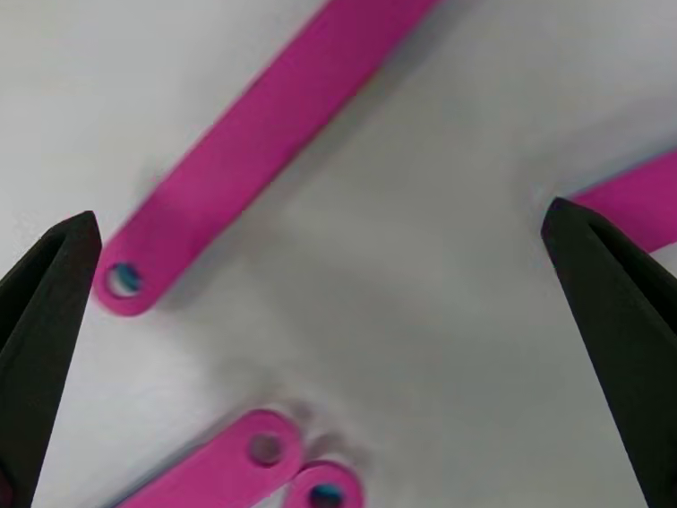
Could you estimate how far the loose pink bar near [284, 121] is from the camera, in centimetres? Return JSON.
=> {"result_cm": 14.8}
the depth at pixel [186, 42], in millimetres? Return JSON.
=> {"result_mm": 152}
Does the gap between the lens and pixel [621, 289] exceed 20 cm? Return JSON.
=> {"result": false}
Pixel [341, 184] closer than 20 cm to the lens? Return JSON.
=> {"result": true}
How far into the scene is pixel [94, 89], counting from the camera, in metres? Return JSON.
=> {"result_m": 0.152}
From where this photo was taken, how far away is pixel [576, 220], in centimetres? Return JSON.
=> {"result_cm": 11.7}
